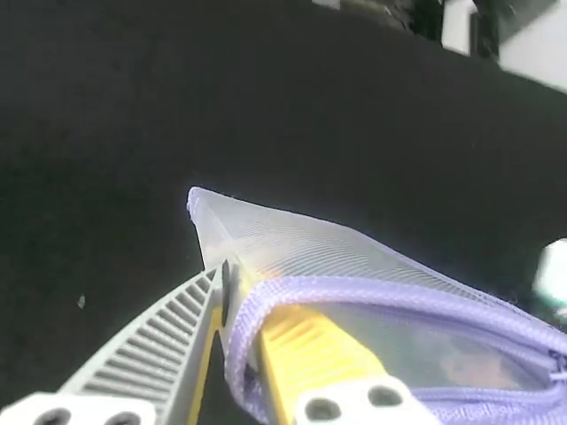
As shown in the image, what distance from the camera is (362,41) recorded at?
0.39 metres

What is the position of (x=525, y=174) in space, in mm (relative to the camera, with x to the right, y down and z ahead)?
(245, -32, 392)

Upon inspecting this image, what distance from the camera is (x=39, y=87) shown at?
0.33 metres

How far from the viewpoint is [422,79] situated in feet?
1.28

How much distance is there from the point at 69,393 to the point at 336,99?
1.116ft

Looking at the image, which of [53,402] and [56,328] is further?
[56,328]

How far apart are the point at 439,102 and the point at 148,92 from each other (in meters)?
0.27

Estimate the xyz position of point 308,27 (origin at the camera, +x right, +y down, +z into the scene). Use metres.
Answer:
(0.034, -0.170, 0.383)

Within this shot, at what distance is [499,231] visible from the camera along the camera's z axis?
1.225 feet

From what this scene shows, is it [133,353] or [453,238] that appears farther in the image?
[453,238]

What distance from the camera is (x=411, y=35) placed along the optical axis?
15.65 inches

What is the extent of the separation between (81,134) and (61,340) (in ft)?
0.51

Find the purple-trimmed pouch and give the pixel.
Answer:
(372, 266)

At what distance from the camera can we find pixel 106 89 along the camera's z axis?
13.19 inches

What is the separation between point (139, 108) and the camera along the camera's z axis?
335mm

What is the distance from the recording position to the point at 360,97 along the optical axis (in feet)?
1.24

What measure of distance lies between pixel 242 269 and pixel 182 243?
0.19 meters
